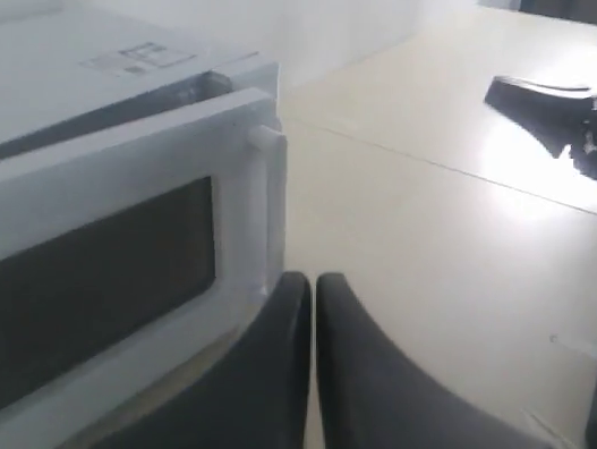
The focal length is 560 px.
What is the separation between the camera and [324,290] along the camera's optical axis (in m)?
0.104

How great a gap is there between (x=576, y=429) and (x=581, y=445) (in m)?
0.016

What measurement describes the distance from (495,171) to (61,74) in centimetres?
67.8

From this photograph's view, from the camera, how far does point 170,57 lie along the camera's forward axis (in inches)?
20.84

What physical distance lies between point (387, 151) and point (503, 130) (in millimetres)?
254

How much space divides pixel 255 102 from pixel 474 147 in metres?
0.624

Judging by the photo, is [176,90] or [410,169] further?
[410,169]

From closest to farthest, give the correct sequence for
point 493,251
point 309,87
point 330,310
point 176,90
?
1. point 330,310
2. point 176,90
3. point 493,251
4. point 309,87

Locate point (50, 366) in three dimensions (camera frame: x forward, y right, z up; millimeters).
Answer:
(418, -177, -101)

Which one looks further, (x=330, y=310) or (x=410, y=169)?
(x=410, y=169)

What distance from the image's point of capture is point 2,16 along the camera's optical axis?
0.605 m

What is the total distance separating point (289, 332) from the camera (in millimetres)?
88

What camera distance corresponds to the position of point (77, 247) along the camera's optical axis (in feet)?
1.306

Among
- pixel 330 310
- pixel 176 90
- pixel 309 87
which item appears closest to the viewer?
pixel 330 310

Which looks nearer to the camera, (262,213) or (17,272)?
(17,272)

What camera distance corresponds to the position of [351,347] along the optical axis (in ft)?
0.272

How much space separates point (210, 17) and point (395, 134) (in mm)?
389

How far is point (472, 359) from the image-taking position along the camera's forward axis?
1.872 feet

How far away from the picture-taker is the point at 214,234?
508mm

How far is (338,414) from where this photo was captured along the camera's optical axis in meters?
0.064

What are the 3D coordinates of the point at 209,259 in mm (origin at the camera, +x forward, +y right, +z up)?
(519, -82, -31)

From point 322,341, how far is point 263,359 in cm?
1.4

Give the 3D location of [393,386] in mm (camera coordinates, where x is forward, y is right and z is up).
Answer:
(71, 12, -20)
